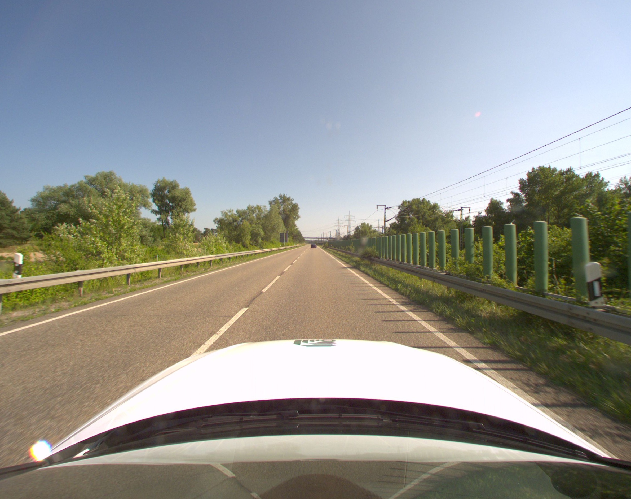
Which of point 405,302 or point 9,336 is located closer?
point 9,336

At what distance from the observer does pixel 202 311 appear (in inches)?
230

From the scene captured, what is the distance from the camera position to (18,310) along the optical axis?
6.31 meters

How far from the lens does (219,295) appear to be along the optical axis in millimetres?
7664

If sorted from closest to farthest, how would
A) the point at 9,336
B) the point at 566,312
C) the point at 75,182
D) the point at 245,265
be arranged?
the point at 566,312, the point at 9,336, the point at 245,265, the point at 75,182

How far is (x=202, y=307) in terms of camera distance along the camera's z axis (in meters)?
6.19

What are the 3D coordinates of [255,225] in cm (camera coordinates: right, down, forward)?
(-1418, -552, 6027)

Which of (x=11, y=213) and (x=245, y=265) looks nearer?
(x=245, y=265)

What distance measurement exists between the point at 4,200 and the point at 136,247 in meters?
76.9

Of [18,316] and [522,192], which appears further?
[522,192]

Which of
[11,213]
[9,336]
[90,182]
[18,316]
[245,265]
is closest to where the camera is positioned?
[9,336]

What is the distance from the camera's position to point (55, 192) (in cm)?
4480

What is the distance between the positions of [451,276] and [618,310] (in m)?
4.76

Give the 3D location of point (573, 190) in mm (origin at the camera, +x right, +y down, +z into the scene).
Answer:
(56715, -12783, 57305)

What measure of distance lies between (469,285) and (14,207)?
308ft

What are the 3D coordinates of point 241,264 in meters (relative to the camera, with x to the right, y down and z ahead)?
(-5.57, 1.05, 19.09)

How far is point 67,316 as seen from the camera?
537 cm

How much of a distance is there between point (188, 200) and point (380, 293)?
75.4 m

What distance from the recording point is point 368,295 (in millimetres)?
7593

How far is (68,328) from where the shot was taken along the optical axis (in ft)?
15.5

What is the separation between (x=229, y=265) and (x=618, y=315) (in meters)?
17.7

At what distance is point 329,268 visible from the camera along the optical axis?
15431mm

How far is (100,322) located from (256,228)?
2216 inches
